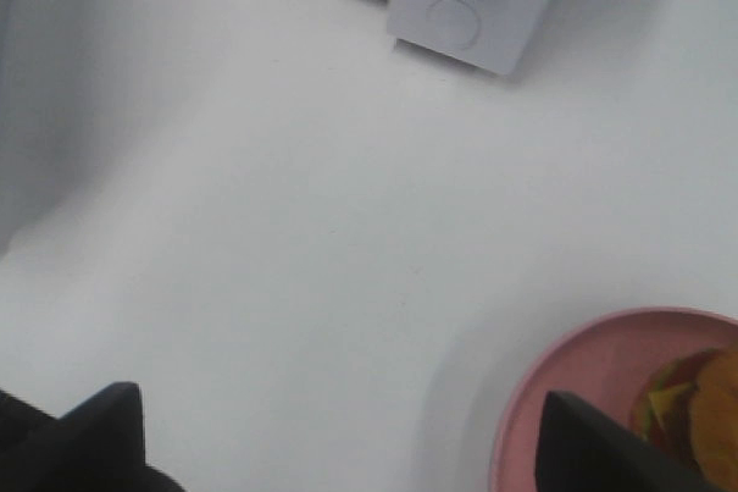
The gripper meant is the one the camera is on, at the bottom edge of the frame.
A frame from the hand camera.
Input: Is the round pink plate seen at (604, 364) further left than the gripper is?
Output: no
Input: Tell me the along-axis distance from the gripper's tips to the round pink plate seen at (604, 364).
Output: approx. 18.5cm
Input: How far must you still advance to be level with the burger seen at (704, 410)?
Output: approx. 12.2cm
